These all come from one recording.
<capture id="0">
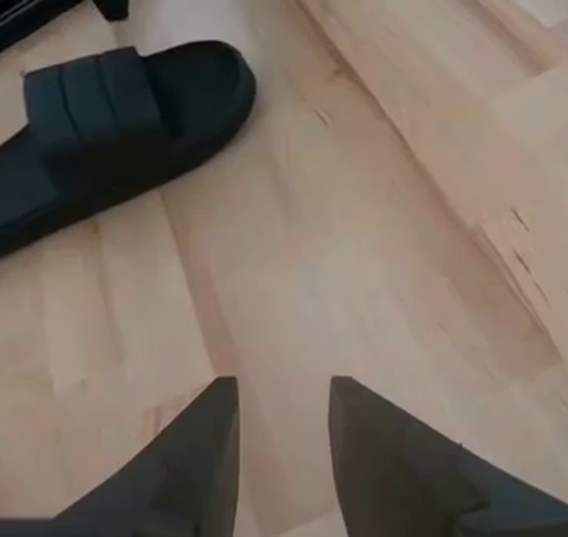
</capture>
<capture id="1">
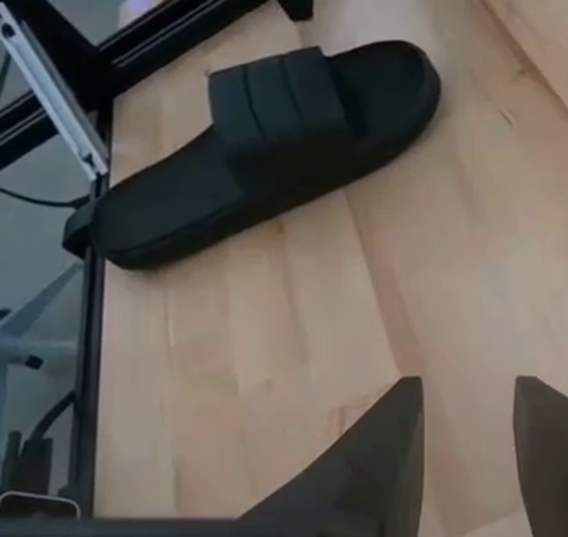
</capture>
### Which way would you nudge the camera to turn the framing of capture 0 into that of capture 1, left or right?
left

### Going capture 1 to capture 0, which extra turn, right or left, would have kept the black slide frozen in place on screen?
left

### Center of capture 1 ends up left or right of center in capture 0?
left

